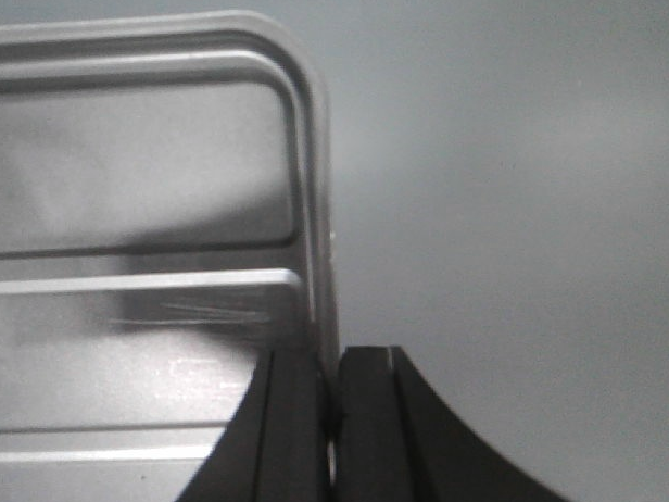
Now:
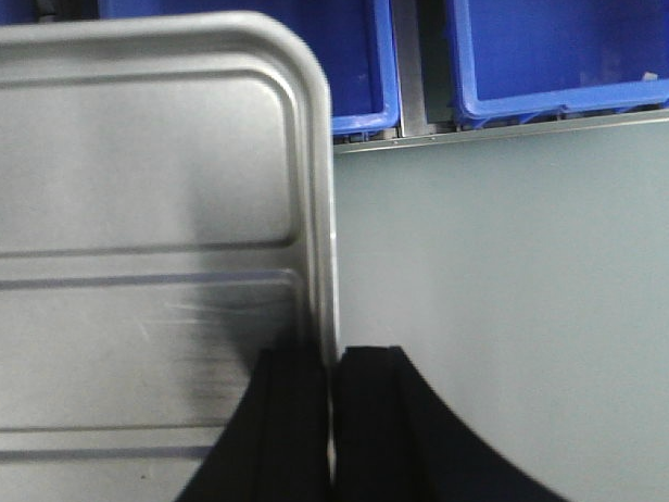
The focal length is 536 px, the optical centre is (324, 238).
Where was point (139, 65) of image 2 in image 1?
[131, 58]
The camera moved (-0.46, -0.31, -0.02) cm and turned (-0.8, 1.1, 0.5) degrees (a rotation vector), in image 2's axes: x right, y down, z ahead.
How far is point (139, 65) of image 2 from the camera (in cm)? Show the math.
Same point in image 1: (131, 58)
Lens distortion: small
Without the rotation = (131, 58) rotated by (0.8, -1.1, -0.5) degrees = (117, 50)
Shift in x = 117 − 139 = -22 px
Pixels from centre = 117 − 324 = -207 px
Depth = (focal length × move right − pixels from centre × move ahead) ÷ shift = (536 × (-0.46) − (-207) × (-0.02)) ÷ (-22) = (-246.56 − 4.14) ÷ (-22) = -250.7 ÷ (-22) = 11.4 cm
